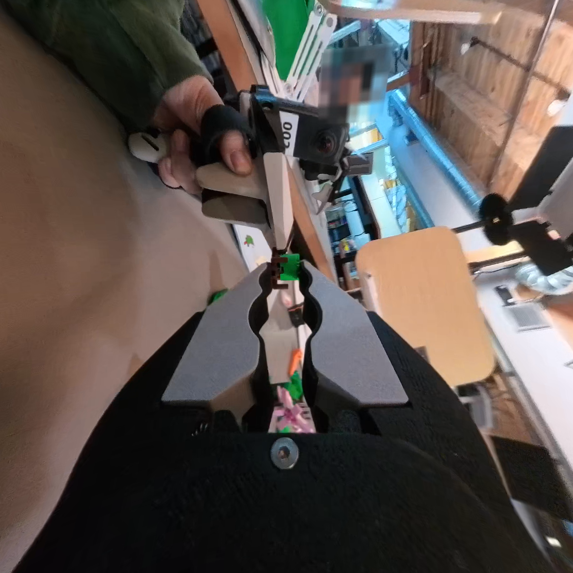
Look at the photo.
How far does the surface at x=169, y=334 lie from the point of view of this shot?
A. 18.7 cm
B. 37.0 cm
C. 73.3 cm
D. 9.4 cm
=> A. 18.7 cm
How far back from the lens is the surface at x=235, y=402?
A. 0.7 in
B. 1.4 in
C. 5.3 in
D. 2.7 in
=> D. 2.7 in
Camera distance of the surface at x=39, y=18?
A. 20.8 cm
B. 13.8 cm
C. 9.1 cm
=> B. 13.8 cm
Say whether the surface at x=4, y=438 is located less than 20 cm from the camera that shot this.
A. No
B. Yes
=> B. Yes
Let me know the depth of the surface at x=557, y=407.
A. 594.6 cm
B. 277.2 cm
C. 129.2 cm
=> B. 277.2 cm
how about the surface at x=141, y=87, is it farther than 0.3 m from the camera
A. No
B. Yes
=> A. No
